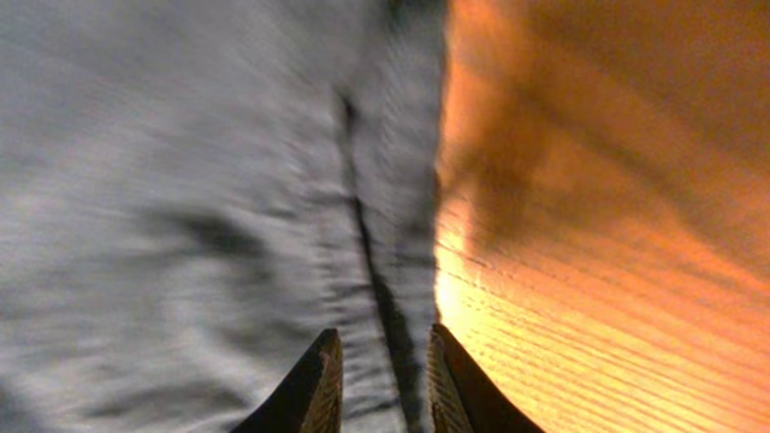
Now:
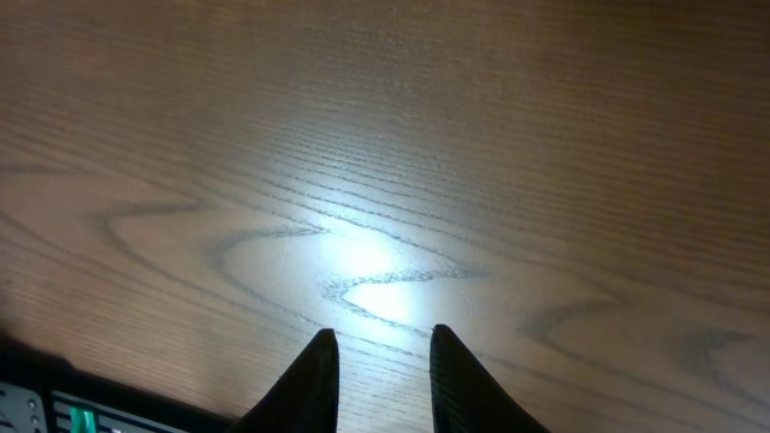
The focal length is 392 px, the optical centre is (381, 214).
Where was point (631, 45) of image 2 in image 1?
out of view
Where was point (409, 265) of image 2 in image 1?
out of view
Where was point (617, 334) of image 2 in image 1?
out of view
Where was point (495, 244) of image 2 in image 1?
out of view
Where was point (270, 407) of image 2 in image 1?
on the gripper
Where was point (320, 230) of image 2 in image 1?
out of view
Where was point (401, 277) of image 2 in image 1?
out of view
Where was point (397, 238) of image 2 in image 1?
out of view
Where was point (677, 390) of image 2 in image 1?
out of view
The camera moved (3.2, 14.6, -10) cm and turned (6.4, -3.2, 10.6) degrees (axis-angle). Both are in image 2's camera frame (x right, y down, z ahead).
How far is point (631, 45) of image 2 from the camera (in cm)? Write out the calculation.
Match in image 1: out of view, so can't triangulate
Depth by eye ≈ 19.9 cm
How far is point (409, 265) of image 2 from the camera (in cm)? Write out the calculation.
Match in image 1: out of view, so can't triangulate
Depth by eye ≈ 26.4 cm
